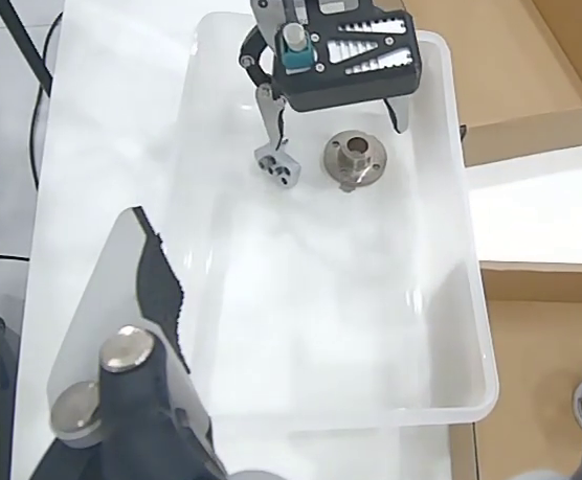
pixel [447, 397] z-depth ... 34 cm.
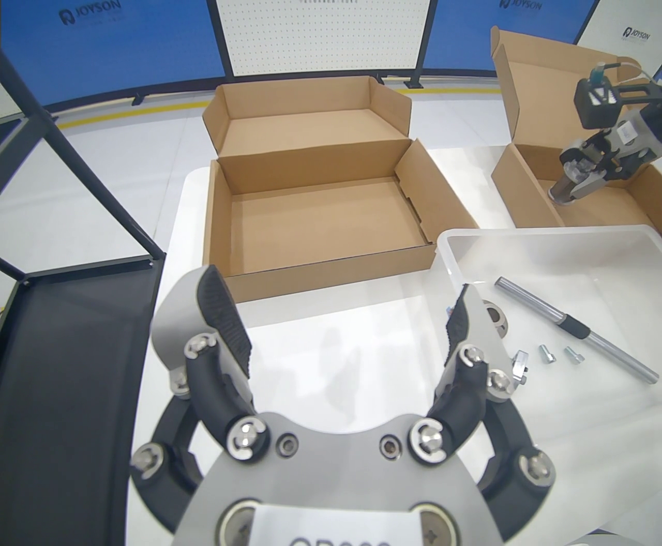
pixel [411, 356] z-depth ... 29 cm.
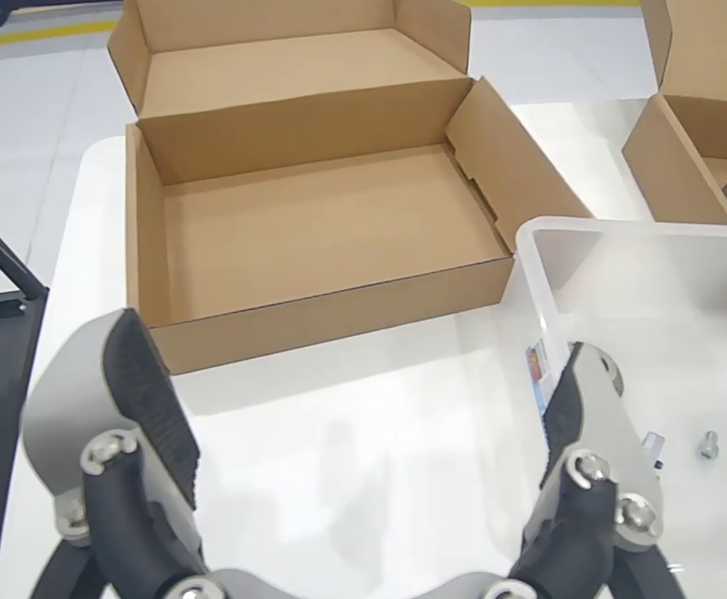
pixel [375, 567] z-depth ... 25 cm.
